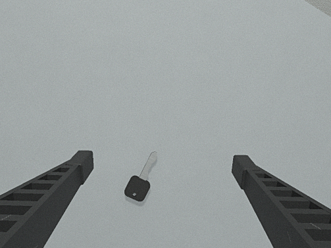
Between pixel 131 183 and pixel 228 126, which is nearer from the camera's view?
pixel 131 183

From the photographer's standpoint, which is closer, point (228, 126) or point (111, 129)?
point (111, 129)

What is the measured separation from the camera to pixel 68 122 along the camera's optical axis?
0.240m

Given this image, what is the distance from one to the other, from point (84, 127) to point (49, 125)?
36 millimetres

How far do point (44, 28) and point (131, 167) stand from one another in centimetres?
17.3

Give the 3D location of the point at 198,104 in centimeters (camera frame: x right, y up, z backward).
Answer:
(3.8, 2.3, -26.4)

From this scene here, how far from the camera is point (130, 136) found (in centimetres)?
25.1

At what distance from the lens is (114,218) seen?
25.0 cm

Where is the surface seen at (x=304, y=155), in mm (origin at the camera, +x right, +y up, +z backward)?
(177, -41, -289)

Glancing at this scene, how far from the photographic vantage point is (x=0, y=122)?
22.9 centimetres

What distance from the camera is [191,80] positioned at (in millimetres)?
262

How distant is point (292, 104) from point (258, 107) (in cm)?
4.7

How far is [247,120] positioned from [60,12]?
241 mm

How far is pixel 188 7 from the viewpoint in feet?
0.851

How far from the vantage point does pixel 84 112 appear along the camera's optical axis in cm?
24.2

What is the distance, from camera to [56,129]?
238mm

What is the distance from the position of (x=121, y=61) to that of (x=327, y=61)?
0.263m

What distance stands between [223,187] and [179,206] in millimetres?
57

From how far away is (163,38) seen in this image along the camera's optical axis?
25.5 centimetres

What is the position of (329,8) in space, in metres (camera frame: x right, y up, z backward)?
(0.920, 0.650, -1.273)
